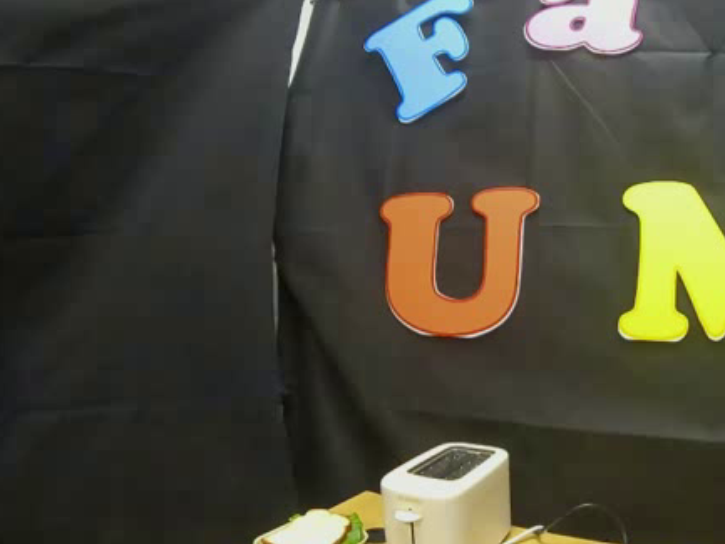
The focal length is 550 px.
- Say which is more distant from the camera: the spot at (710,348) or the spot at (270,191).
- the spot at (270,191)
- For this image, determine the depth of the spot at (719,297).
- 683mm
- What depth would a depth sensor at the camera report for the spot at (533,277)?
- 872mm
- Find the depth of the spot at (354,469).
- 1044mm
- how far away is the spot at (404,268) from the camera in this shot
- 1023mm
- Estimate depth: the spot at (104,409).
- 908mm
